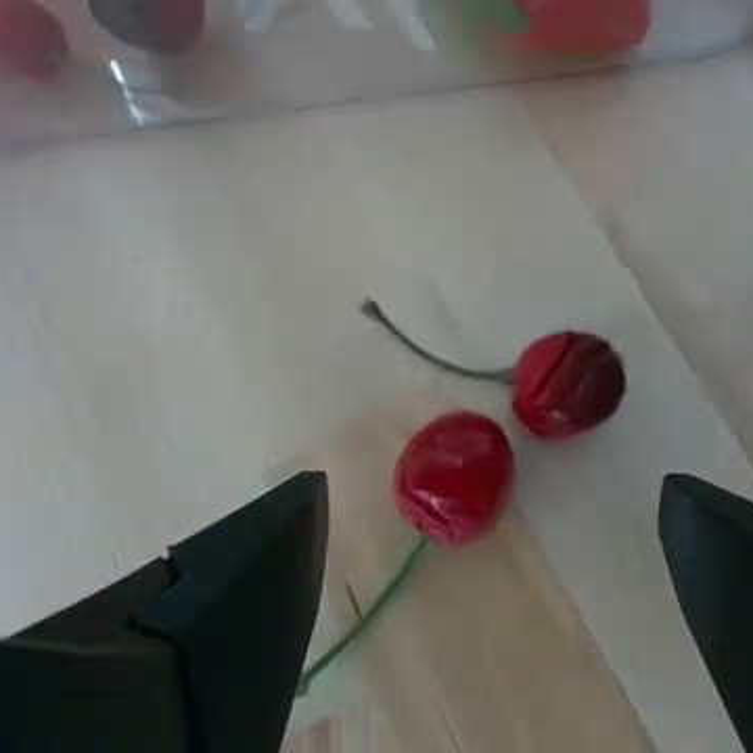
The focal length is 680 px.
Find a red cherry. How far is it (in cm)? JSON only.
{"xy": [454, 467], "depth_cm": 12.1}
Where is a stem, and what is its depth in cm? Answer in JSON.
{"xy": [394, 586], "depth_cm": 13.6}
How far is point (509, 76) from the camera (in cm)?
14.9
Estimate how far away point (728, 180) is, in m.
0.141
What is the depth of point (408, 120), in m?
0.151
